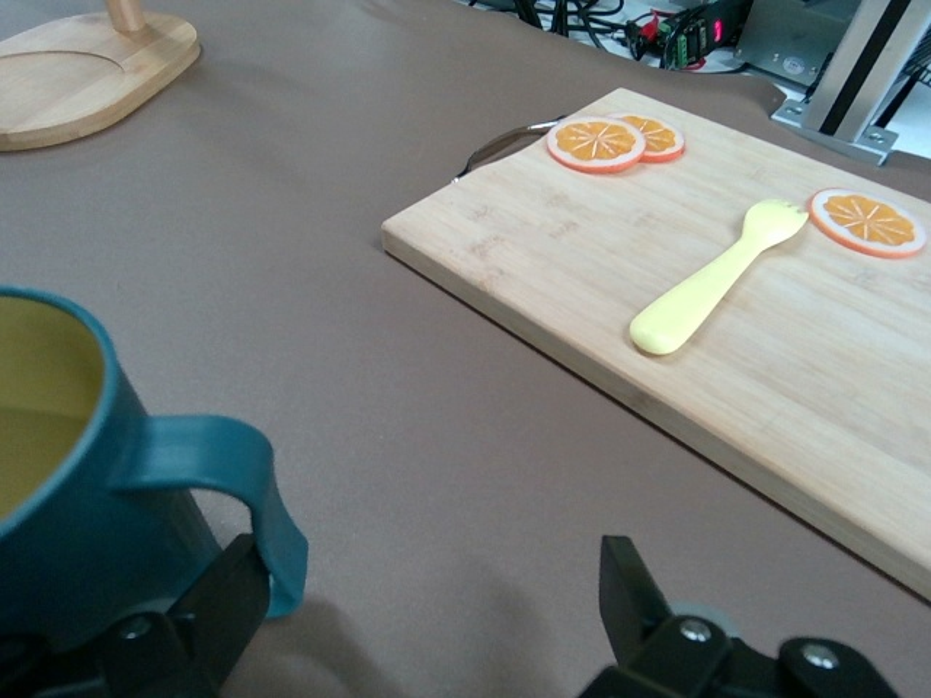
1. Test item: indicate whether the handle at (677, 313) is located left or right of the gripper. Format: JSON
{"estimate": "right"}
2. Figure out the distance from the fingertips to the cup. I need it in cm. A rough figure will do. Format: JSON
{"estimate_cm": 9}
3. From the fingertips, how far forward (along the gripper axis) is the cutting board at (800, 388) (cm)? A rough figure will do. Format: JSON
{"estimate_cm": 7}
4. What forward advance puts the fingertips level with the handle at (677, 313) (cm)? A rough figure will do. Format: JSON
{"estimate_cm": 8}
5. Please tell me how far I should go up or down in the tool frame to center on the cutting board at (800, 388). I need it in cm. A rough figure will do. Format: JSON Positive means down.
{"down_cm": -4}
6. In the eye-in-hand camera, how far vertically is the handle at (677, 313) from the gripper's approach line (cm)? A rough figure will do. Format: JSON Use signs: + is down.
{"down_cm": -7}
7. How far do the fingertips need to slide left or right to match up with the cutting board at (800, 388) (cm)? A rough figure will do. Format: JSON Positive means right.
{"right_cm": 14}
